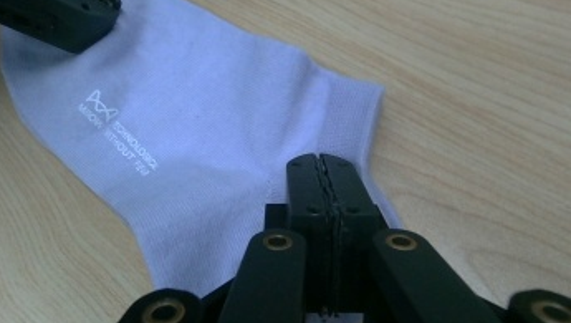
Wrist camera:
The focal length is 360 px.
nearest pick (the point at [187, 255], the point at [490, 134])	The point at [187, 255].
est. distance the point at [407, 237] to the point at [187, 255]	5.2 cm.
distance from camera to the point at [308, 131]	10.5 cm.
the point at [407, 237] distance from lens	7.3 cm.
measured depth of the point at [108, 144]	12.1 cm.
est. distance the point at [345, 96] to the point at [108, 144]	8.0 cm.
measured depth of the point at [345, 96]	10.9 cm.
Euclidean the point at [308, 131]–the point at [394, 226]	4.0 cm.
